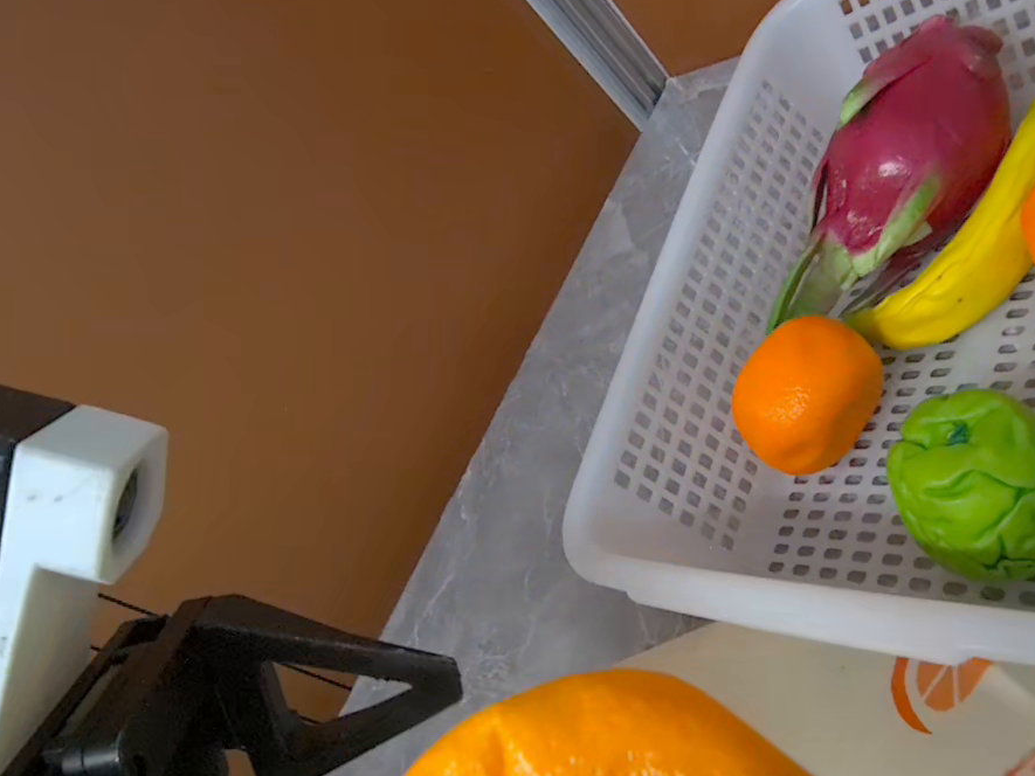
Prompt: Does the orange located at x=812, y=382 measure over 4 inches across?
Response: nope

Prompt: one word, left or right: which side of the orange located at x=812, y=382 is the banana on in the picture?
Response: right

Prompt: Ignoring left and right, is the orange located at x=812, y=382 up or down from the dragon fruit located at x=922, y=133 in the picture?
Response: down

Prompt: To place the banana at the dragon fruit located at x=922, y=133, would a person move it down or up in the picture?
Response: up

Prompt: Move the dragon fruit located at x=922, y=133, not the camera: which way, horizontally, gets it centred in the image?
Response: left

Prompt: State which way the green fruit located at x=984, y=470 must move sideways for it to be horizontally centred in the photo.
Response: left

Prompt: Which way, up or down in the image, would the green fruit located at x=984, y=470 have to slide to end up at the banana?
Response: up

